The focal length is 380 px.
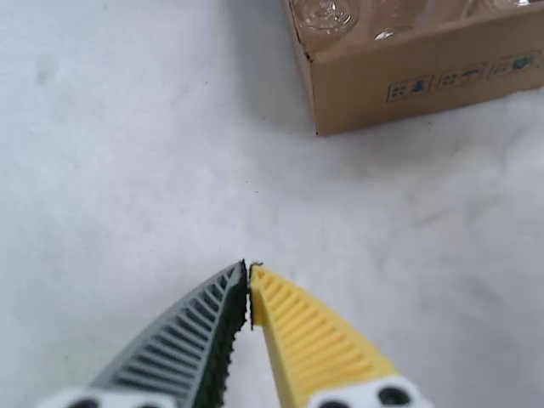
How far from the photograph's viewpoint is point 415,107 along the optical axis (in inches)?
7.26

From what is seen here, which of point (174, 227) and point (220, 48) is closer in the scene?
point (174, 227)

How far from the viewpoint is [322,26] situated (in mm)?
219

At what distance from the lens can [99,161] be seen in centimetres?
21.6

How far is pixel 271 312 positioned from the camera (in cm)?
10.8

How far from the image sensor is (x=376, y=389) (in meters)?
0.077

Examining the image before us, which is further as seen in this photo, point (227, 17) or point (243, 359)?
point (227, 17)

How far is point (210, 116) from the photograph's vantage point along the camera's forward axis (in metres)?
0.219

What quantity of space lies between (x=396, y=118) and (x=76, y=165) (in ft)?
0.577

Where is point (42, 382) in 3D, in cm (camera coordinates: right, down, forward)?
(-10.1, 7.8, 16.9)

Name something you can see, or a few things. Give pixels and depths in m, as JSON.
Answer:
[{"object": "box", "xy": [416, 71], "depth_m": 0.161}]

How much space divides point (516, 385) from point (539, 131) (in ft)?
0.386

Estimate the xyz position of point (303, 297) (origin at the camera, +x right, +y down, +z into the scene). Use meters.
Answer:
(0.009, 0.027, 0.113)

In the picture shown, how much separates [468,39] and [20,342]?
233mm

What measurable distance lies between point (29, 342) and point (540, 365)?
0.712ft

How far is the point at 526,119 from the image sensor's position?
0.189 m

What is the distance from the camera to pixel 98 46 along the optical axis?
258 millimetres

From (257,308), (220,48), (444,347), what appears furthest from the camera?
(220,48)
